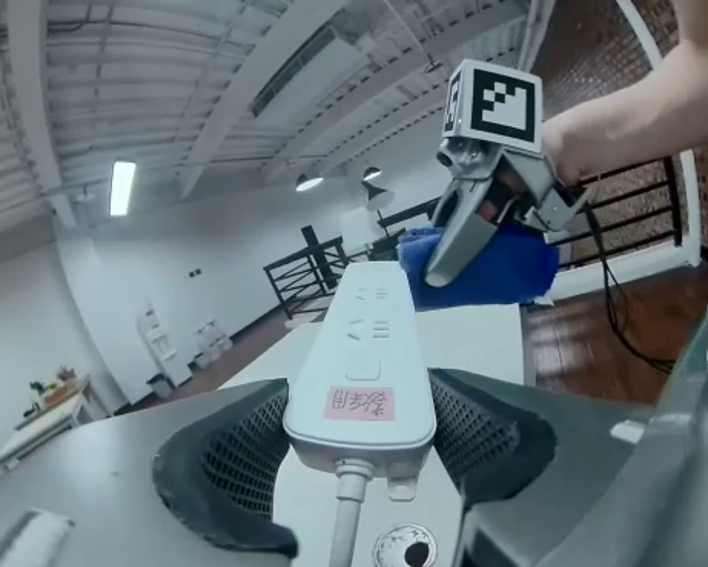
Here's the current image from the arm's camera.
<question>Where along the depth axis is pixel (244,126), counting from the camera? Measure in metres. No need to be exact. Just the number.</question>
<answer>2.54</answer>
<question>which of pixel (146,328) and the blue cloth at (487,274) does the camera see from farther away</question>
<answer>pixel (146,328)</answer>
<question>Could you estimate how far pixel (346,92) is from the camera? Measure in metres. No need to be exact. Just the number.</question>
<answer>2.74</answer>
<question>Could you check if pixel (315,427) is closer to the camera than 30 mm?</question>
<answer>No</answer>
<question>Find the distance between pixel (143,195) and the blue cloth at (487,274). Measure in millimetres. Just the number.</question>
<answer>4397</answer>
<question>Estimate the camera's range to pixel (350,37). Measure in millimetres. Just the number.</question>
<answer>1423</answer>
